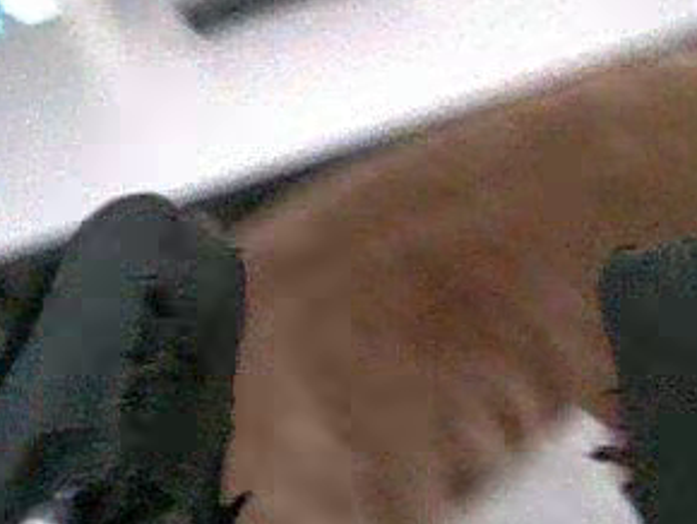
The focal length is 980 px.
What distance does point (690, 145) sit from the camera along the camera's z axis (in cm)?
45.0

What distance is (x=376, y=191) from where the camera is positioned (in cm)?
51.0

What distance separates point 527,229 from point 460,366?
0.073 metres

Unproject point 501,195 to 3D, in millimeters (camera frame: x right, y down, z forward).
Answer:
(75, -32, 476)

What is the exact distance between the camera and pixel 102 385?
0.067m

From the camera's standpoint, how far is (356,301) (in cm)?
48.6

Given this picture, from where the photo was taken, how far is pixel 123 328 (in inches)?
2.83

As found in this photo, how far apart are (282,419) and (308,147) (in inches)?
6.72

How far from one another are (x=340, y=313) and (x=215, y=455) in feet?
1.357

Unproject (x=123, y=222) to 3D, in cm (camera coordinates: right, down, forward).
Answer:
(-2.0, -0.4, 8.8)

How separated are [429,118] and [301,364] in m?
0.160

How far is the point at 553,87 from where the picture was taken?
1.698 ft

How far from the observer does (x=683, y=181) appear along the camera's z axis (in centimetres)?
44.6

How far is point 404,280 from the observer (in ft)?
1.579

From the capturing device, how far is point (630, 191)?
1.489 ft

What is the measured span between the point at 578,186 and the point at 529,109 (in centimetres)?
6.1

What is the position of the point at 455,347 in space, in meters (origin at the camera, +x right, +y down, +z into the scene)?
(0.051, 0.040, 0.471)
